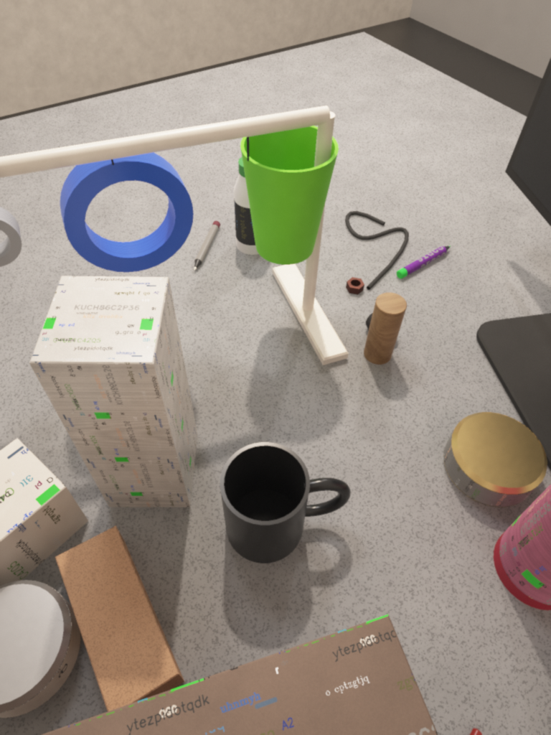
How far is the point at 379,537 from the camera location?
17.85 inches

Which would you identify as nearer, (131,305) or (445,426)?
(131,305)

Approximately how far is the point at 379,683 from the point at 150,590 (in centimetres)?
24.7

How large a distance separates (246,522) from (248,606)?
8.9 centimetres

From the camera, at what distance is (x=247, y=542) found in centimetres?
40.7

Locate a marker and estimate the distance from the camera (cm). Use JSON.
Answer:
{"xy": [422, 262], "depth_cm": 66.8}

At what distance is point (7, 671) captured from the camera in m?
0.35

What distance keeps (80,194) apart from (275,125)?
0.17 meters

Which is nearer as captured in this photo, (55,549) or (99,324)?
(99,324)

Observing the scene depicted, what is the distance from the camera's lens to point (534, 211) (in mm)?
761

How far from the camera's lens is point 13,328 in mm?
596

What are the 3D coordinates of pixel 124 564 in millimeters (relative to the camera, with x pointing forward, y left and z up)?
(400, 116, -152)

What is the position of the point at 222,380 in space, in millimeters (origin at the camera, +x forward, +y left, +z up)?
(556, 56, -13)

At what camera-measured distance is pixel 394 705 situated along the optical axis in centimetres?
22.4

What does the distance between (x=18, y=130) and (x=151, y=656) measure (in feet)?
2.83

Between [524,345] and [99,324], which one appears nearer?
[99,324]

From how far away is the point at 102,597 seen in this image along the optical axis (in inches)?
15.15

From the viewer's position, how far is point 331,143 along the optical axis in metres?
0.45
